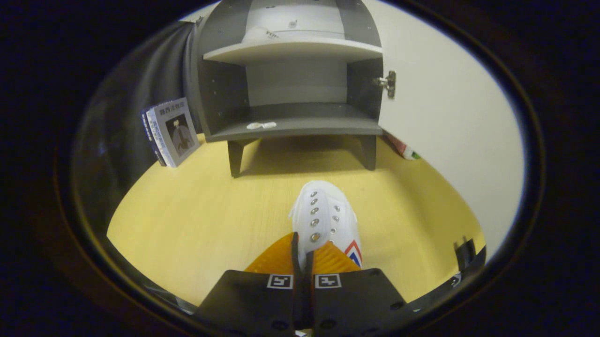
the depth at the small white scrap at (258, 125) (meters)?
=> 0.277
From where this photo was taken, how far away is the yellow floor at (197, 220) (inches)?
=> 9.4
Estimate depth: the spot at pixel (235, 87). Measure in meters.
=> 0.325
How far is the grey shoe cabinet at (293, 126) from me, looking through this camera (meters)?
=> 0.264
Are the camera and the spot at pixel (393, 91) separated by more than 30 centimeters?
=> no
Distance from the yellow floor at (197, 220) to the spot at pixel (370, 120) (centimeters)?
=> 44.2
